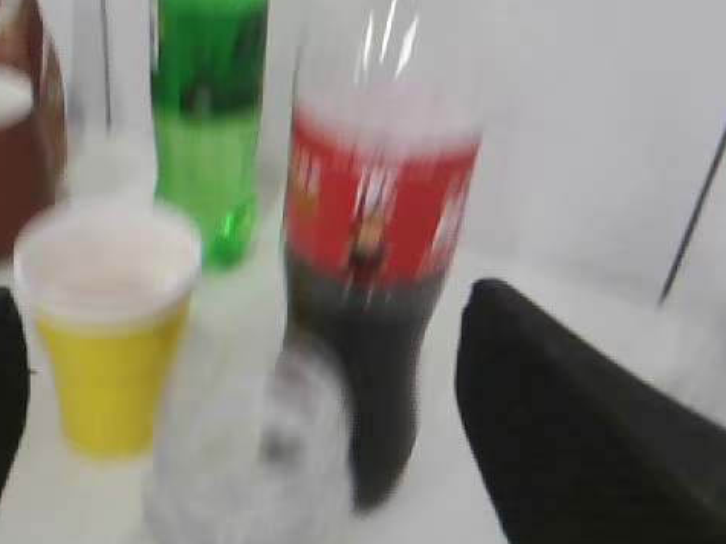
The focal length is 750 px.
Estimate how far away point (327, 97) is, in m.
0.255
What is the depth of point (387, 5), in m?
0.242
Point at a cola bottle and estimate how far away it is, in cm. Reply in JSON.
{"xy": [388, 113], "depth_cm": 24.6}
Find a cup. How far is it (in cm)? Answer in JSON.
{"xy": [100, 324], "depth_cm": 31.0}
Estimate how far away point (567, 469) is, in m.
0.087
